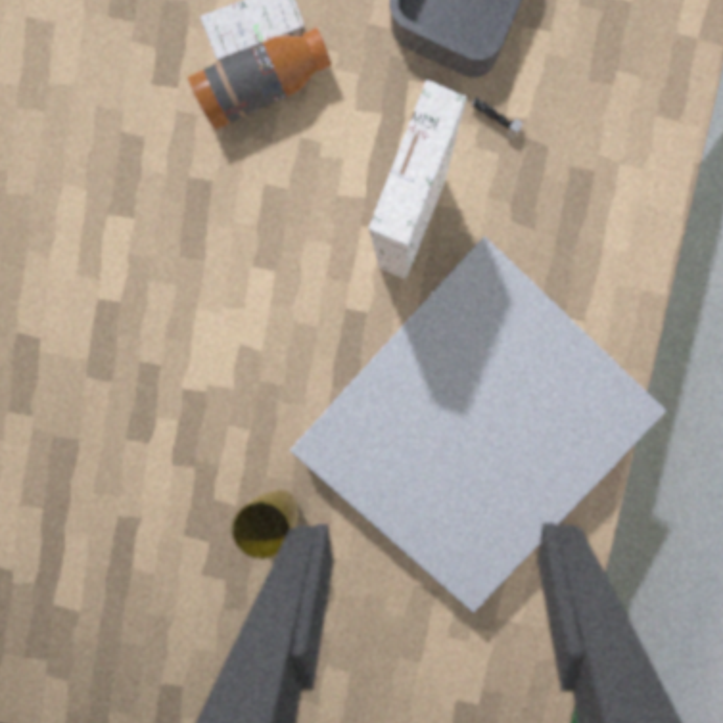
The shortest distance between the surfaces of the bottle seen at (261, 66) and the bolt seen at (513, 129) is 126 millimeters.
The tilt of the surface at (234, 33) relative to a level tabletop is 0°.
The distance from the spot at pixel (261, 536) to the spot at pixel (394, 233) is 307 millimeters.
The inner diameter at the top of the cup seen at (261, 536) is 48 millimeters.
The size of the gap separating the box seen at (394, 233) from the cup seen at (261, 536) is 221 millimeters.
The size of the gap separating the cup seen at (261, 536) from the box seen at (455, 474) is 35 millimeters.
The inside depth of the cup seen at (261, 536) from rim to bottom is 72 millimeters.
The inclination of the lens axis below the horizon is 86°.
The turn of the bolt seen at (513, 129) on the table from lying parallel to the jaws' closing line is 32°.
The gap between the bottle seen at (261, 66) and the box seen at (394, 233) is 109 millimeters.
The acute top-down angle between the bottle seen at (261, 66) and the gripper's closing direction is 23°.
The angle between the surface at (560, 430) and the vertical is 90°.
